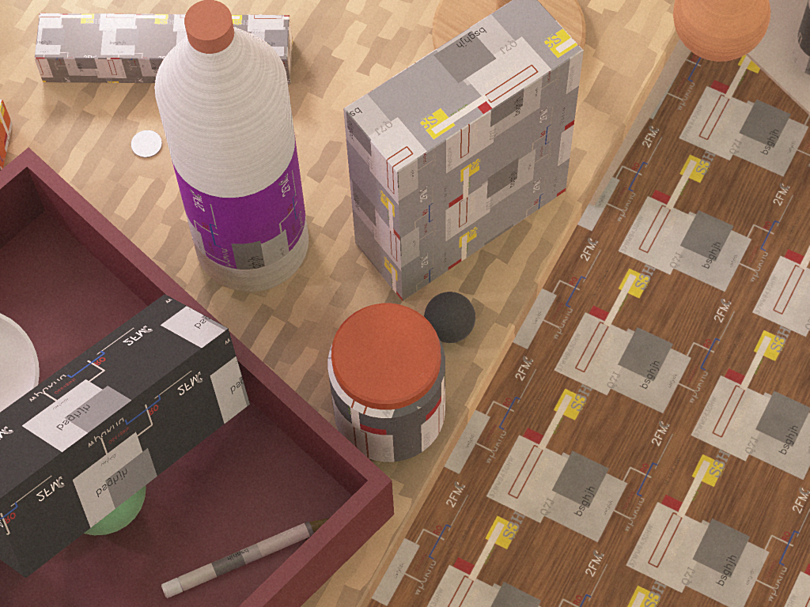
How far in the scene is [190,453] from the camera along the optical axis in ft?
4.638

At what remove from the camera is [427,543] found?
236.8 cm

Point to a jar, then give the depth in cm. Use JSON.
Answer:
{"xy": [387, 382], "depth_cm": 131.4}

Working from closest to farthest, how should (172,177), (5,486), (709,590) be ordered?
1. (5,486)
2. (172,177)
3. (709,590)

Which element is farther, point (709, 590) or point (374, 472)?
point (709, 590)

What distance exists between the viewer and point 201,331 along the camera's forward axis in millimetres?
1320

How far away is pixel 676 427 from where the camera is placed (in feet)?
7.958

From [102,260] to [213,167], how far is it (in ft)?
0.702

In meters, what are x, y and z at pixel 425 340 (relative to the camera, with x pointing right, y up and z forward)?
(0.014, -0.025, 1.326)

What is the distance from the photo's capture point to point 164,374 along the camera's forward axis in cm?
129.0

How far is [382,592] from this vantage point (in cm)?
234.3

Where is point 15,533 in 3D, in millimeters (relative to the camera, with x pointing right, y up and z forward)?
(-251, -148, 1241)

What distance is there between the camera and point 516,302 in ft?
4.801

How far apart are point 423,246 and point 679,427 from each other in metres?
1.090

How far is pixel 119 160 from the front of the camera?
4.986ft

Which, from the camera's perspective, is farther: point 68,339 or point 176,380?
point 68,339

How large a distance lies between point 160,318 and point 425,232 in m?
0.200

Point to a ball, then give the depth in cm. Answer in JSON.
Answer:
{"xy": [451, 316], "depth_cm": 141.9}

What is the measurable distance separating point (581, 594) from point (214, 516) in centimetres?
102.8
